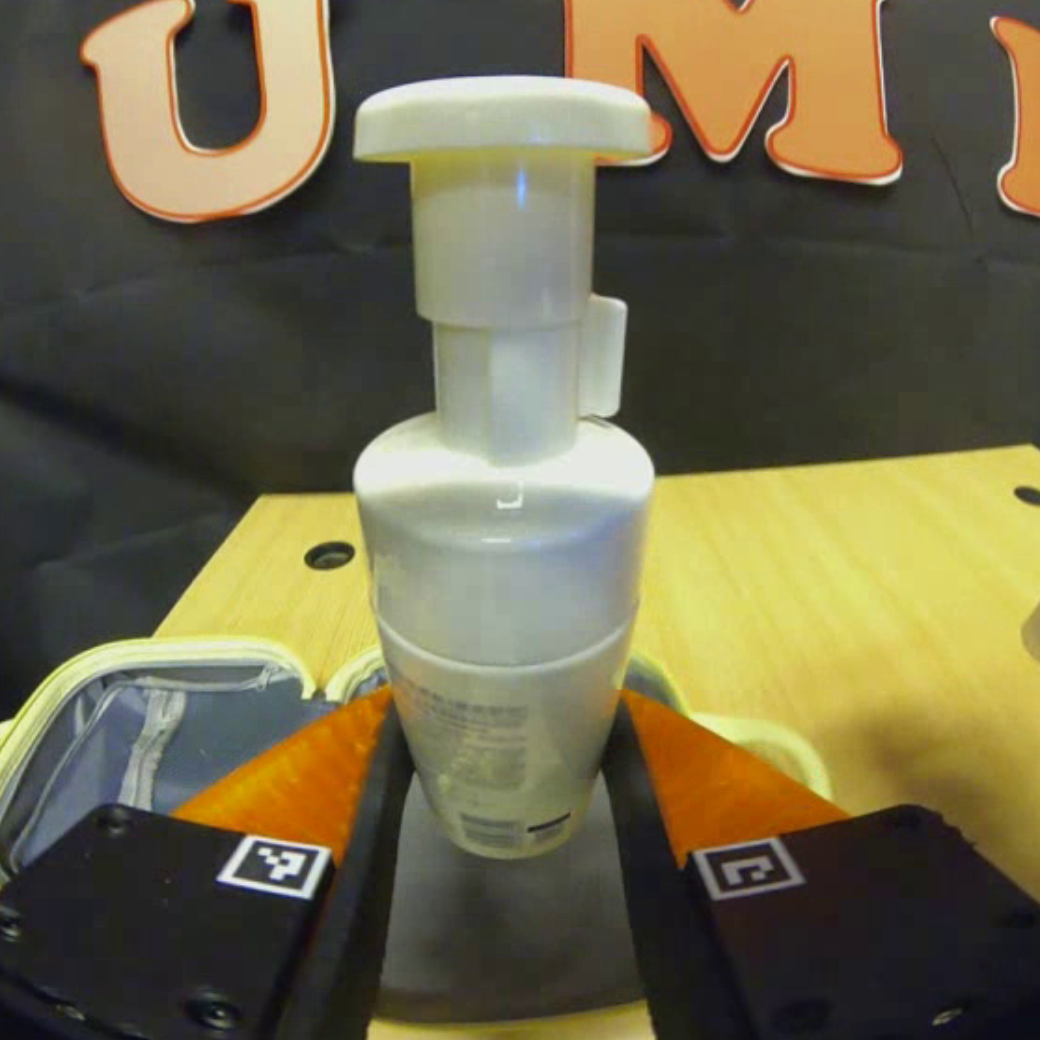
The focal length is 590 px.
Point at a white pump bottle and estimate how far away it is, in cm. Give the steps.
Pixel: (506, 479)
Opposite edges: (356, 466), (651, 466)
Apparent span = 651 - 356 = 295 px
Real span ≈ 4.5 cm
Distance = focal length × real span / apparent span = 590 × 4.5 / 295 = 9.0 cm
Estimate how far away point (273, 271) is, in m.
0.526
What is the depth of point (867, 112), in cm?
42.3
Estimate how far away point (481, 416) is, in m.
0.083
